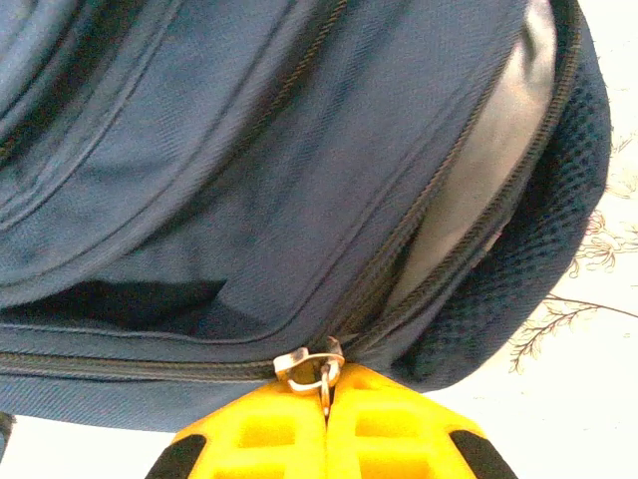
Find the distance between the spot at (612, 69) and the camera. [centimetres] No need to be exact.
That's 17 centimetres.
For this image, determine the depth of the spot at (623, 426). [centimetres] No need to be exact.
15 centimetres or so.
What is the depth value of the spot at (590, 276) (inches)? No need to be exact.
I'd estimate 6 inches.
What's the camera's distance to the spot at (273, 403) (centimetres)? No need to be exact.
Roughly 7 centimetres.
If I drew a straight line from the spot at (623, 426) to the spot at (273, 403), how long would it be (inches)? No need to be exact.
~6 inches
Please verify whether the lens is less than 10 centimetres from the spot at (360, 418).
yes
